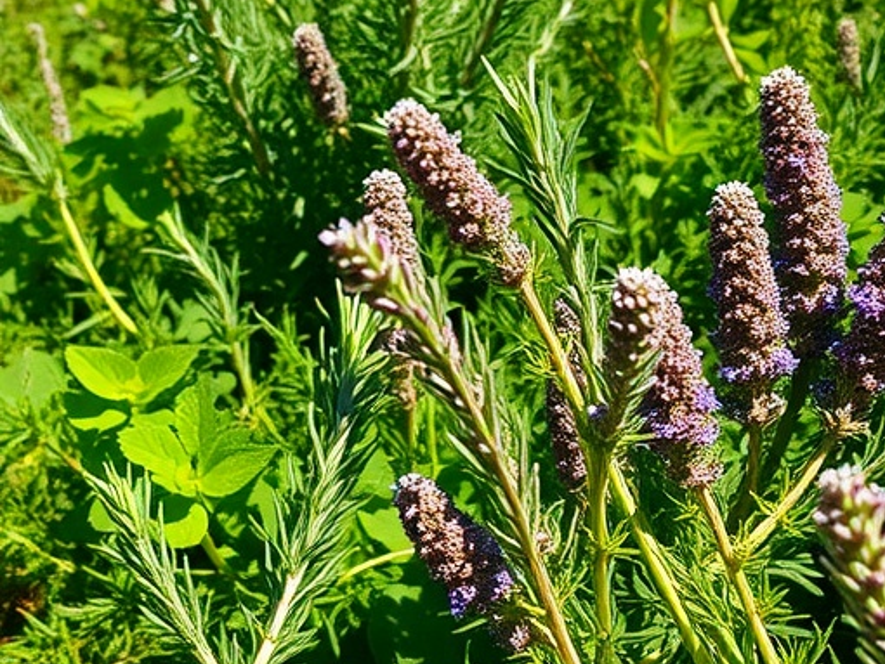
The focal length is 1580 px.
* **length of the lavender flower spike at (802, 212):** 7 cm.
